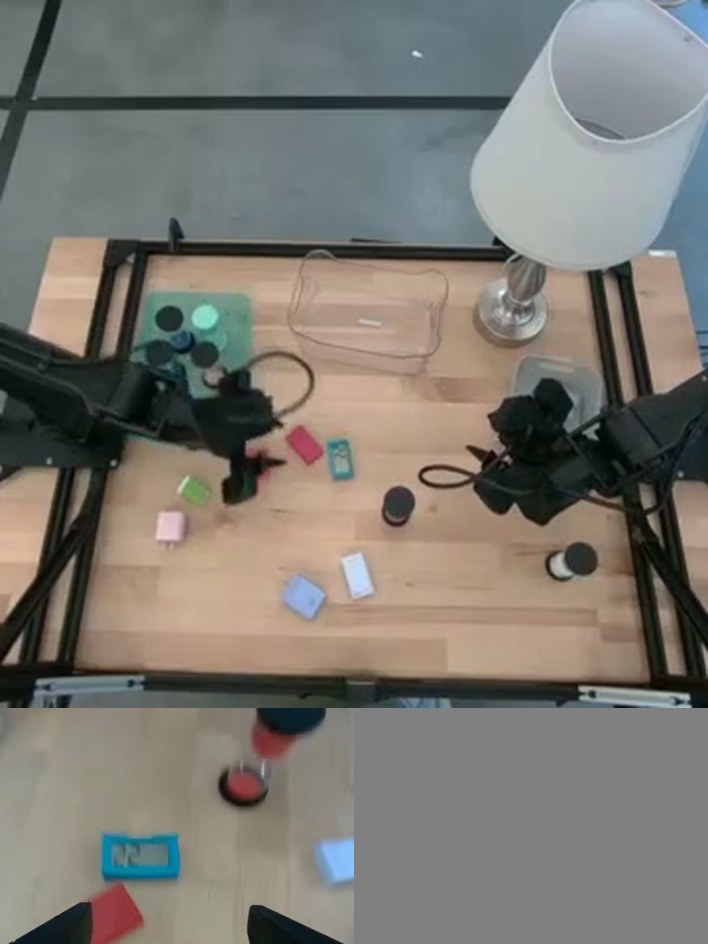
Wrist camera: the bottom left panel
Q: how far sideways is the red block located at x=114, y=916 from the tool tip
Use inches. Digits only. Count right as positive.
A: -1
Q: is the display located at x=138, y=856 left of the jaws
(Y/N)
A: Y
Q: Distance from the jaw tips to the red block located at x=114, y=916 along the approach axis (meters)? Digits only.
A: 0.11
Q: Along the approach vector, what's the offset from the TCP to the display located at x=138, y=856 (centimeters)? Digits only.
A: 15
